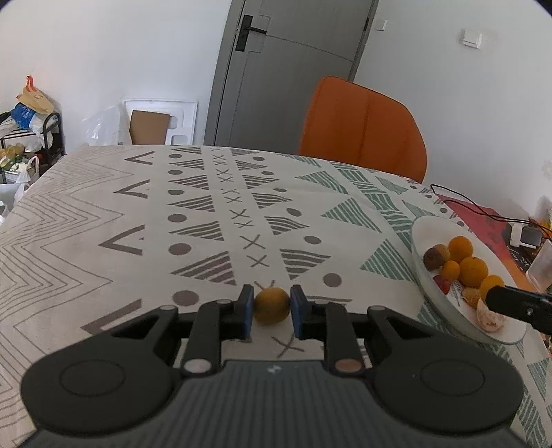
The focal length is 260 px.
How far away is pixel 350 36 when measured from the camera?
49.12 inches

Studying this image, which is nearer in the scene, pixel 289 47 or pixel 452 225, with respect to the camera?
pixel 452 225

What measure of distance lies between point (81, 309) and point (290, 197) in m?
0.251

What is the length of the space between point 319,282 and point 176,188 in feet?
0.601

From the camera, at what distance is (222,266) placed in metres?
0.198

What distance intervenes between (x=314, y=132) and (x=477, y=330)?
55.3cm

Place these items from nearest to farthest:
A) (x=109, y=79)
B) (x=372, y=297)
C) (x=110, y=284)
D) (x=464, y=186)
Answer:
1. (x=110, y=284)
2. (x=372, y=297)
3. (x=464, y=186)
4. (x=109, y=79)

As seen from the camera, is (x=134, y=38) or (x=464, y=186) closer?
(x=464, y=186)

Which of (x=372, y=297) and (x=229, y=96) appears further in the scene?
(x=229, y=96)

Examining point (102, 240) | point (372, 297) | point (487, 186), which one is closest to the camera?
point (102, 240)

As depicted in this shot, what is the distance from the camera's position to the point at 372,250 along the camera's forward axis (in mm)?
268

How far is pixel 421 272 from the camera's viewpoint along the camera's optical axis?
0.217 metres

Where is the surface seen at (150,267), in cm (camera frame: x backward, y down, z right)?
(-17.9, 2.8, -9.5)

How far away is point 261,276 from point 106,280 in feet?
0.404

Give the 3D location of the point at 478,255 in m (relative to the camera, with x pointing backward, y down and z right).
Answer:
(-0.285, 0.036, 0.296)

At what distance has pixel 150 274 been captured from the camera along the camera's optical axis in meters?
0.174

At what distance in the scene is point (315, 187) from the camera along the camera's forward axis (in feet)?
1.135

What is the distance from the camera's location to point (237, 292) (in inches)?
7.27

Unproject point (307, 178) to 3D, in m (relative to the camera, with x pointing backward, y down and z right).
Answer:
(-0.363, -0.075, 0.047)

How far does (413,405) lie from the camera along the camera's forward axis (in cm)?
4.1

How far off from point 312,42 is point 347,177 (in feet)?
4.433

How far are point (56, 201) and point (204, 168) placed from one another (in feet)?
0.637

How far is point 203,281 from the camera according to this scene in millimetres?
183
